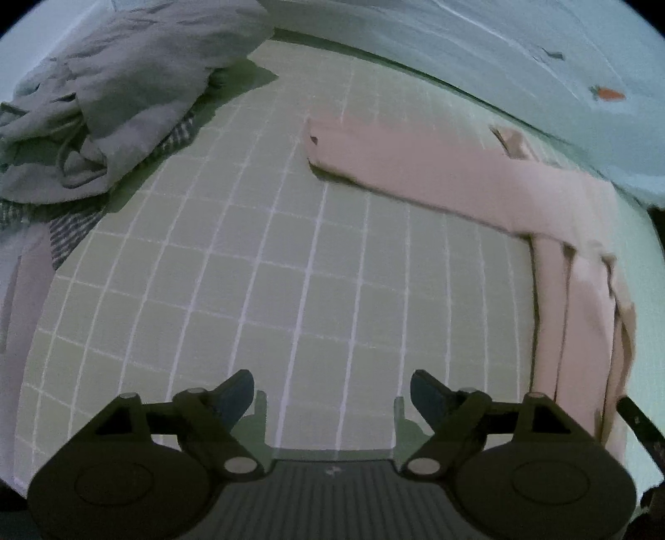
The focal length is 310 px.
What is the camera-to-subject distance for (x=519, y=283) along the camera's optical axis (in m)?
0.266

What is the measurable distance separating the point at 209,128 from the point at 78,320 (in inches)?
8.70

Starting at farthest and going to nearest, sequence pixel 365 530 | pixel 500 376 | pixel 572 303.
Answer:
1. pixel 572 303
2. pixel 500 376
3. pixel 365 530

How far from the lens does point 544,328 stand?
0.802 feet

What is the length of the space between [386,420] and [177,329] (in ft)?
0.509

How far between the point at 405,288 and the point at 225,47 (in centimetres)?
30.0

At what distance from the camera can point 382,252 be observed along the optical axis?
0.245m

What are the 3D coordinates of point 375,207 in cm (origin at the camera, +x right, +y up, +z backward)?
(3.5, 8.0, -26.1)

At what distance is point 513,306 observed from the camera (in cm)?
25.3

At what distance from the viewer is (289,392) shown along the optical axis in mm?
191

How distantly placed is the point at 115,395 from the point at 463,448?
0.208 m

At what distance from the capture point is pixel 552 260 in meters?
0.283

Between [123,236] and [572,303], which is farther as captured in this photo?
[572,303]

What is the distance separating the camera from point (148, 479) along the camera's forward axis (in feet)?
0.156

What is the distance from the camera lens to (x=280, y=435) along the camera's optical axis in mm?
180

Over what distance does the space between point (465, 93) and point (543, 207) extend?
0.812 ft

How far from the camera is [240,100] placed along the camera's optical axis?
0.289m

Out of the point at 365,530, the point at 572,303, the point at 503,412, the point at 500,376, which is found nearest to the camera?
the point at 365,530

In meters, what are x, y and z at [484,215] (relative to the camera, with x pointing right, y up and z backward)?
(0.156, 0.087, -0.289)

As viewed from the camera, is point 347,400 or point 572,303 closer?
point 347,400

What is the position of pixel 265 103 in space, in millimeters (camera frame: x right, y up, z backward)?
(-79, 221, -293)

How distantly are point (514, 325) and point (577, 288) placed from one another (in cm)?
12.6

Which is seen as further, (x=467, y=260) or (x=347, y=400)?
(x=467, y=260)
